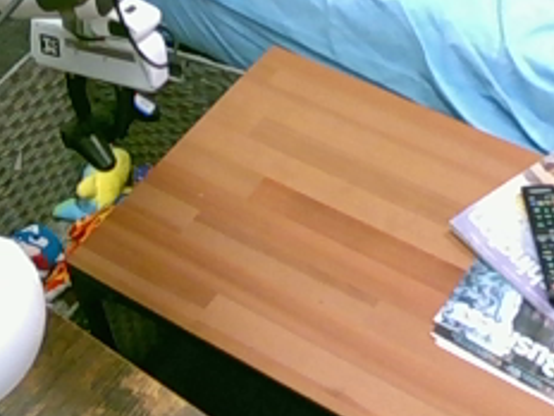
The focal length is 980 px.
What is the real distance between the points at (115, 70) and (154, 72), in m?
0.06
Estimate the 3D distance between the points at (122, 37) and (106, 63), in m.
0.07
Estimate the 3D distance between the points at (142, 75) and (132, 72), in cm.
1.5
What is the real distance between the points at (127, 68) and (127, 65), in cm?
0.4
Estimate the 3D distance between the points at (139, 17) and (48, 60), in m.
0.17
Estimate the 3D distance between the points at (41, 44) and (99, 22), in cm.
12.8
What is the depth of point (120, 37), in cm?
126.3
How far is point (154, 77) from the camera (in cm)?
129.4
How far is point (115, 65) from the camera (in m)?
1.31
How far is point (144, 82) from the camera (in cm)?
130.6
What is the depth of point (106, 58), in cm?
131.0
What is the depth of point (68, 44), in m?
1.33
